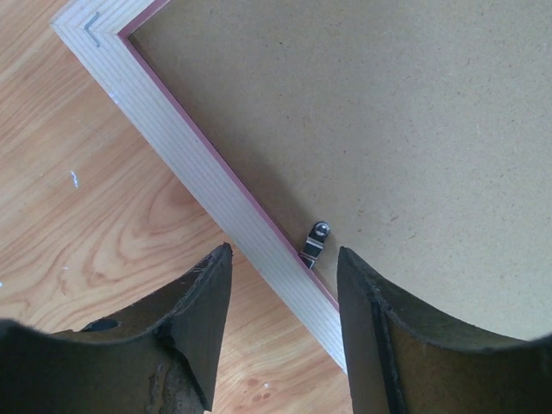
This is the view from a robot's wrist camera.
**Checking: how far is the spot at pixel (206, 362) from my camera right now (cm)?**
9.9cm

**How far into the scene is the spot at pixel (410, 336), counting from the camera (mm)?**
65mm

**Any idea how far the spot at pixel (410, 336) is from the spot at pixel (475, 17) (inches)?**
5.0in

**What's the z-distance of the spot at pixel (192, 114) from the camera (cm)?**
14.7cm

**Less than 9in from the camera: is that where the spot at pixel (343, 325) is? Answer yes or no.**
yes

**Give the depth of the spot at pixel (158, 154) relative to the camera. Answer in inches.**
6.0in

